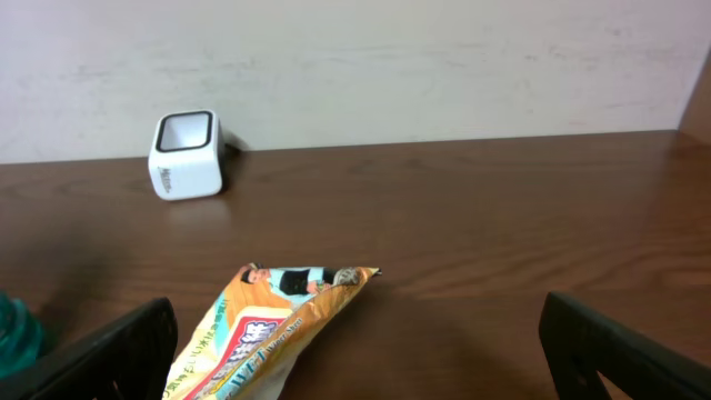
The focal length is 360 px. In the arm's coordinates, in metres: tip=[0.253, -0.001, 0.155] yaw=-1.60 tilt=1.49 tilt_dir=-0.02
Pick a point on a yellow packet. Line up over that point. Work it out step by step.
Yellow packet: pixel (278, 303)
Where the gripper would land: below the picture
Offset right in the picture ≈ -0.061 m
Offset up in the picture ≈ 0.118 m
Picture right, in the arm's axes = (cos(yaw), sin(yaw)) = (cos(-1.60), sin(-1.60)) = (-0.029, -1.000)
Picture up, in the arm's axes = (-sin(yaw), cos(yaw)) = (1.000, -0.029)
Move = offset right * picture right + offset up * picture up = -0.061 * (-0.029, -1.000) + 0.118 * (1.000, -0.029) = (0.120, 0.058) m
Target = tip + move = (0.253, -0.001) + (0.120, 0.058) = (0.373, 0.057) m
Length of the move = sqrt(0.120^2 + 0.058^2) = 0.133 m
Lined up to begin with (within 0.02 m)? 0.133 >= 0.02, so no
